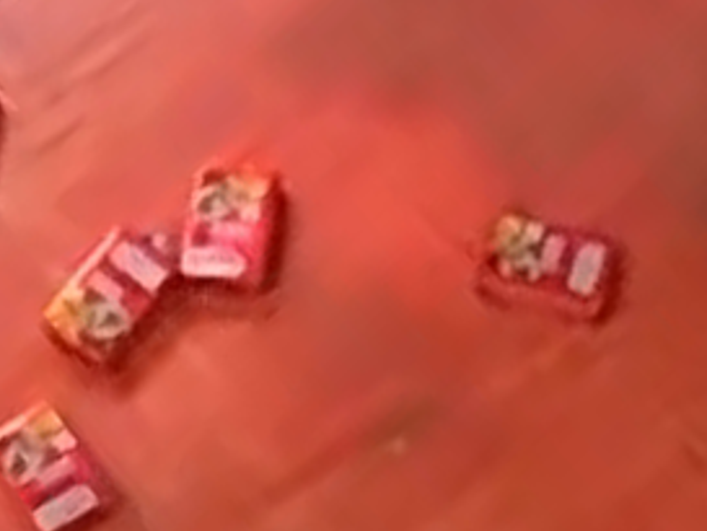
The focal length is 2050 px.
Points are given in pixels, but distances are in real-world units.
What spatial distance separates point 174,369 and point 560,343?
0.08 meters

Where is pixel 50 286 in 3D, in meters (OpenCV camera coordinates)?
(-0.061, 0.004, 0.410)

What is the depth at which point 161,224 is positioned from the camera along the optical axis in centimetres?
41.2

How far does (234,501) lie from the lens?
393mm

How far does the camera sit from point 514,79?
0.42 meters

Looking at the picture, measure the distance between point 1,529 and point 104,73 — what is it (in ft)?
0.33

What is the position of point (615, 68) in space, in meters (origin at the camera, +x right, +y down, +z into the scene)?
(0.054, -0.041, 0.425)

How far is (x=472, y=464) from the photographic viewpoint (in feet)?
1.29

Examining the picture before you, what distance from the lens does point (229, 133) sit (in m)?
0.42

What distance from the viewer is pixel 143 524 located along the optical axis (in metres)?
0.39

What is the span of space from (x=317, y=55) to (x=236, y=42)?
0.056 ft

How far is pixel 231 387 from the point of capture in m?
0.40

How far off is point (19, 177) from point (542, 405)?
0.12 metres

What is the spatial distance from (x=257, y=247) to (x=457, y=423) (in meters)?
0.05

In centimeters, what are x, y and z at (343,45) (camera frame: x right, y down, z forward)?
(-0.2, -4.6, 42.8)

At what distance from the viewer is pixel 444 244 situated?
0.41 meters

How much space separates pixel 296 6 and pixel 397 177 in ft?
0.14

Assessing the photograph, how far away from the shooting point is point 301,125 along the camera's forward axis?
1.383 ft
